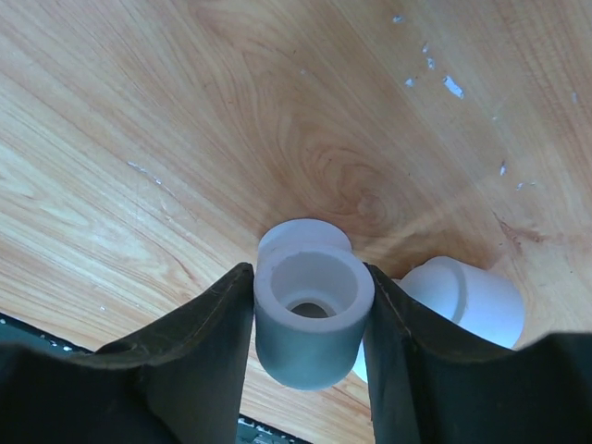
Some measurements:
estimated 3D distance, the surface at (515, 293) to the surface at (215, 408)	12.1 centimetres
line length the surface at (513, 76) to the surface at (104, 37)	11.4 centimetres
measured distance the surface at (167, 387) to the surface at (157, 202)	9.3 centimetres
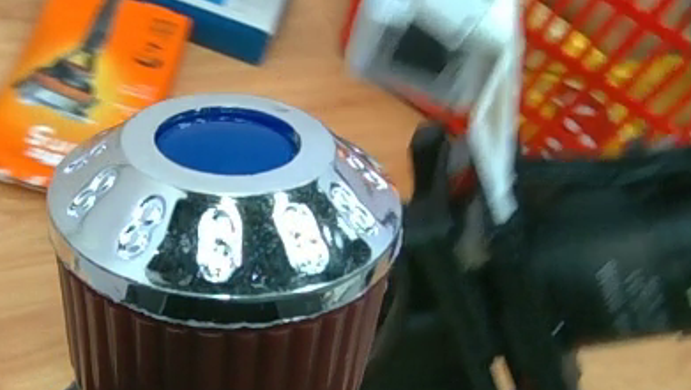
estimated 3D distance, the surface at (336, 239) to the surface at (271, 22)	51.4 centimetres
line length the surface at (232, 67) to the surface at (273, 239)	51.8 centimetres
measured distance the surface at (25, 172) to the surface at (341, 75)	27.3 centimetres
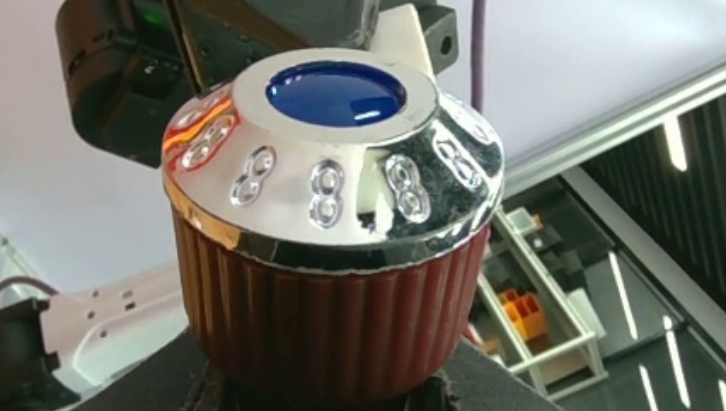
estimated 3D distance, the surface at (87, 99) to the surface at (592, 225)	497.5 centimetres
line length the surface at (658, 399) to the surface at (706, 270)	82.8 centimetres
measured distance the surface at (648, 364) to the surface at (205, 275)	488.2 centimetres
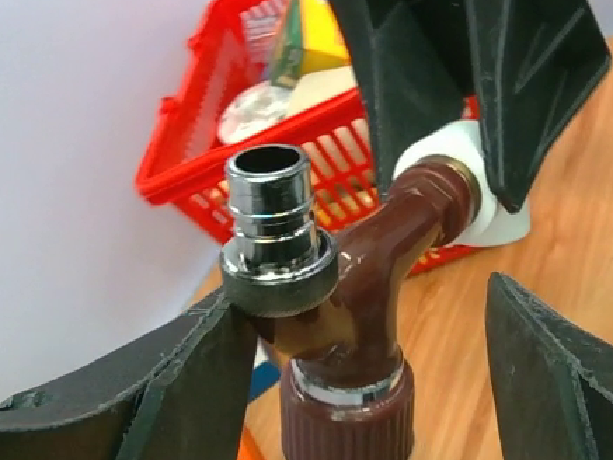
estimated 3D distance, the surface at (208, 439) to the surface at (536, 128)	15.0 centimetres
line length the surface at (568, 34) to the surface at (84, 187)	64.5 centimetres
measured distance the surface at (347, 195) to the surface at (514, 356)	43.7 centimetres
